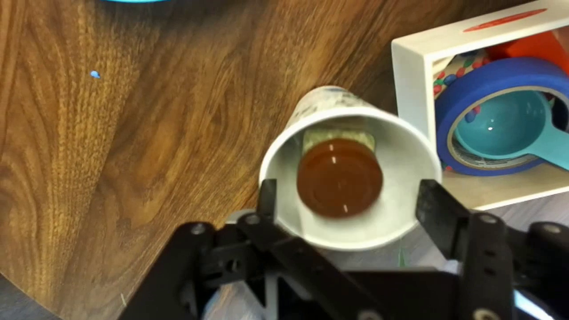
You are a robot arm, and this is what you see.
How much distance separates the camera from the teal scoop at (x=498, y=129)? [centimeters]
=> around 25.8cm
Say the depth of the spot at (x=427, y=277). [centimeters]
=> around 9.3cm
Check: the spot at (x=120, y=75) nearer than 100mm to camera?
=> no
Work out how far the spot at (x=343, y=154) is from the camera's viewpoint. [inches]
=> around 6.1in
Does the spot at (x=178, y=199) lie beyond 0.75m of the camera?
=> no
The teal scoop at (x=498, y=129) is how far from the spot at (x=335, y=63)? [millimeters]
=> around 139mm
